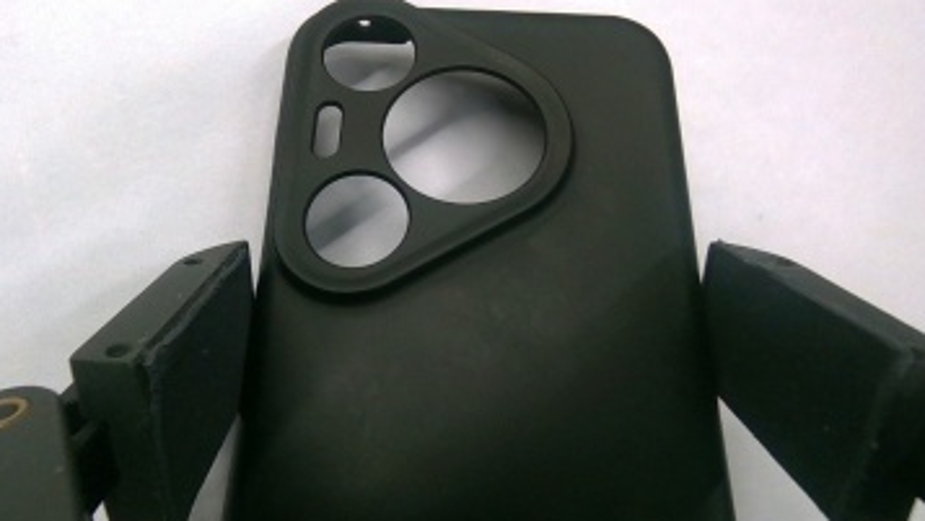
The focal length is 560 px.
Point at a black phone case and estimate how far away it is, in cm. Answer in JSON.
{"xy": [480, 439], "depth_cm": 8.1}
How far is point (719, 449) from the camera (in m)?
0.081
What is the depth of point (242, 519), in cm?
7.8
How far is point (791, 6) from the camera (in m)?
0.143
